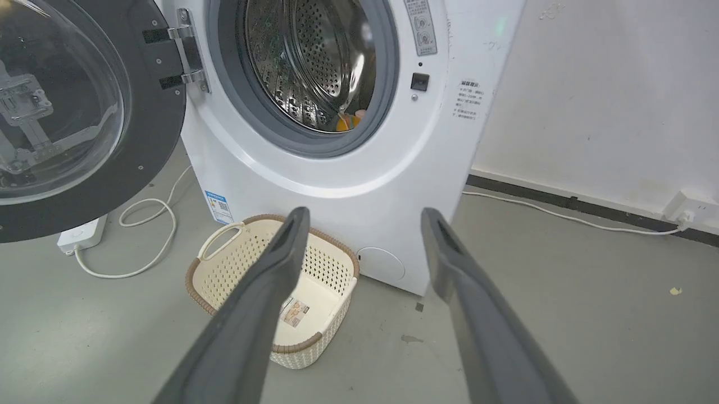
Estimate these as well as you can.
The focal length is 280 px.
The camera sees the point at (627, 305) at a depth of 64.7 cm.
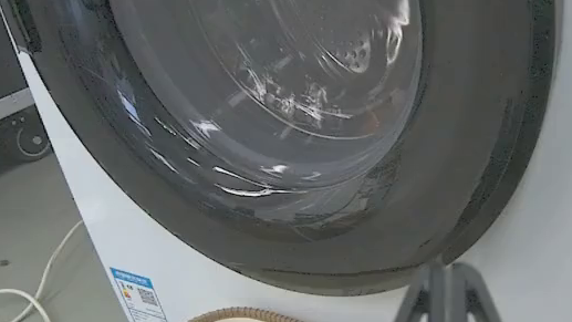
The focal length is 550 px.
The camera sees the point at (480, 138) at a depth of 36.4 cm.
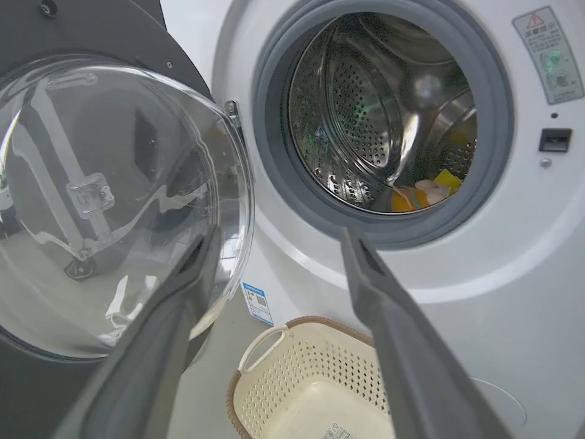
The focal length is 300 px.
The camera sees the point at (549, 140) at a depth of 27.8 cm.
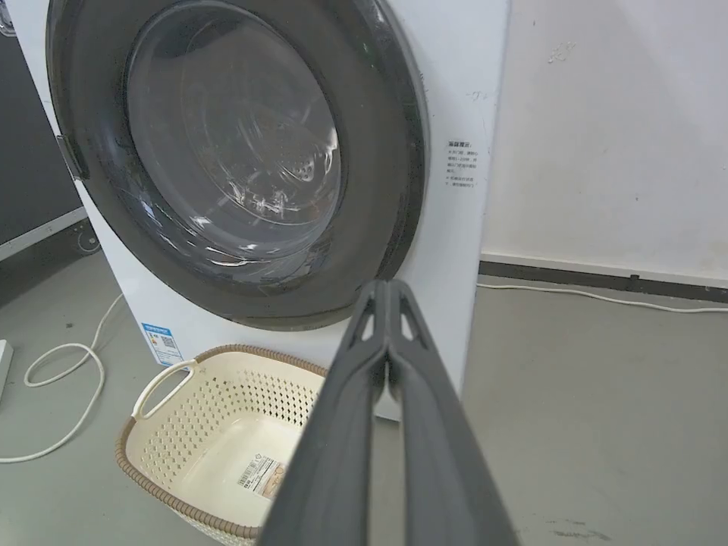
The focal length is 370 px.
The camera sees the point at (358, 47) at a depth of 31.9 cm.
